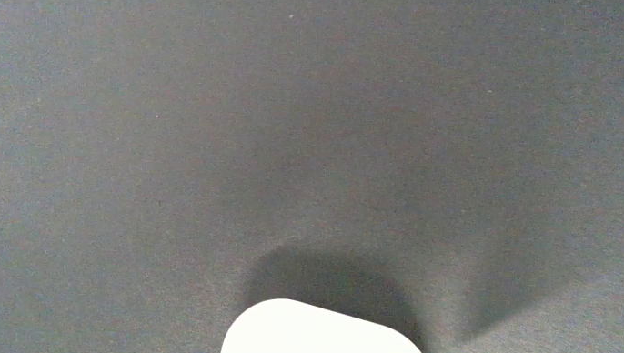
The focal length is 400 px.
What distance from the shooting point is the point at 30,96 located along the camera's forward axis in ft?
0.57

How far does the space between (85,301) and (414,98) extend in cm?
15.0

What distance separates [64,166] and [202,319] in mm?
88

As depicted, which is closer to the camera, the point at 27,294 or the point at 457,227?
the point at 457,227

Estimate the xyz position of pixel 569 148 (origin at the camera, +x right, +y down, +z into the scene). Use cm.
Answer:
(8.1, -0.9, 12.2)

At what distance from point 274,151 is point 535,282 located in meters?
0.10

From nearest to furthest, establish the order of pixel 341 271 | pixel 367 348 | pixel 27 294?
1. pixel 367 348
2. pixel 341 271
3. pixel 27 294

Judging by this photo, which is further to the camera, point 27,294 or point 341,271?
point 27,294

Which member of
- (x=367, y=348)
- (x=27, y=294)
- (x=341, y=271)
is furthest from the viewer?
(x=27, y=294)

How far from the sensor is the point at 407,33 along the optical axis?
0.14 metres

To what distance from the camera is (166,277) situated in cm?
15.1

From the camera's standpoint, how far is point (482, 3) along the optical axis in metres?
0.13

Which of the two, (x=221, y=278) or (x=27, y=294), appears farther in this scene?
(x=27, y=294)

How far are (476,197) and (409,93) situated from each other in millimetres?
41

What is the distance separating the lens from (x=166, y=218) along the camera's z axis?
153mm

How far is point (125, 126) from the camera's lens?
6.32 inches

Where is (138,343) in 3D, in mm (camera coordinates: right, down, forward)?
(-67, 65, 151)

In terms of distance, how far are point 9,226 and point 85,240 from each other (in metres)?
0.04

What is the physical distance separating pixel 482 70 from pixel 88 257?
165mm

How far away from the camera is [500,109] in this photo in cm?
12.7

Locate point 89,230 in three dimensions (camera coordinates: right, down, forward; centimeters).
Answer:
(-9.1, 2.2, 16.1)

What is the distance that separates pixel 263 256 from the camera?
0.14m

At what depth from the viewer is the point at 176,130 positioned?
15.5 centimetres
